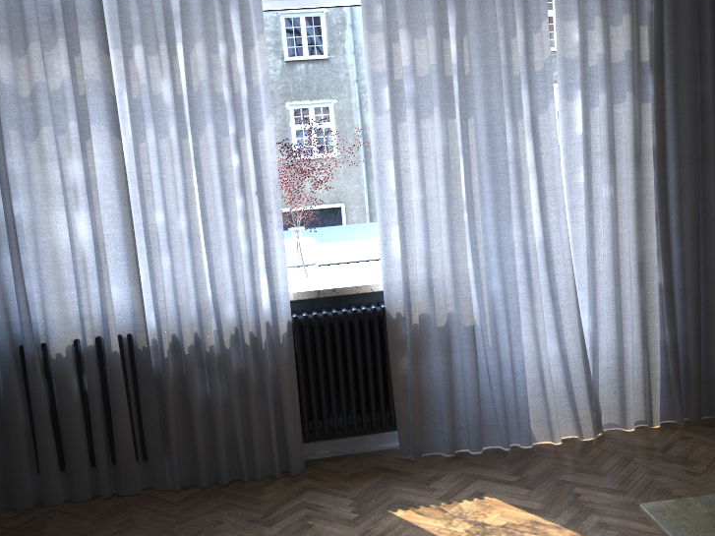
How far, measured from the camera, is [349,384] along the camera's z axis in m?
4.09

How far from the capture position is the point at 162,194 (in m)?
3.81

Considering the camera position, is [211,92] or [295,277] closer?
[211,92]

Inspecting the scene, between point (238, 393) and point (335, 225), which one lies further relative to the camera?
point (335, 225)

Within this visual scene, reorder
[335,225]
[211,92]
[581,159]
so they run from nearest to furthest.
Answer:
[211,92] → [581,159] → [335,225]

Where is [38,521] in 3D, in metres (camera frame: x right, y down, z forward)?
(-1.38, 1.10, 3.81)

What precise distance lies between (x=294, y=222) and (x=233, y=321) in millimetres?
557

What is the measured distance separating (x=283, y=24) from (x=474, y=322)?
1684mm

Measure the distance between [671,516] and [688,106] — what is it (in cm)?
251

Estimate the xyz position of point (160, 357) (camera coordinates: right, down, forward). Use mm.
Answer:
(-873, 398, 3900)

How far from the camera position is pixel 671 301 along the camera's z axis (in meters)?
4.17

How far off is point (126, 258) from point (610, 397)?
2.40m

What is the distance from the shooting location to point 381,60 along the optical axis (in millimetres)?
3881

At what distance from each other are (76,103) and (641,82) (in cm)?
252

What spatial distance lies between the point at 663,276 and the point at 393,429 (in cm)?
151

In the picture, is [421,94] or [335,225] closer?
[421,94]

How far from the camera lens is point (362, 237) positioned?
4380 mm

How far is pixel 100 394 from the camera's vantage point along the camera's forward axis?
13.0ft

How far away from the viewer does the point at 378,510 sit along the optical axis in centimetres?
359

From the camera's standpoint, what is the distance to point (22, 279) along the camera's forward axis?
3.81 m

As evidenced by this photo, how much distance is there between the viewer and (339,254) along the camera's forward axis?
14.4ft

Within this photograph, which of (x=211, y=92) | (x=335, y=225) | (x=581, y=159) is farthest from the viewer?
(x=335, y=225)

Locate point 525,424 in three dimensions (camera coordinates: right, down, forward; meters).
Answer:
(0.80, 0.75, 4.13)
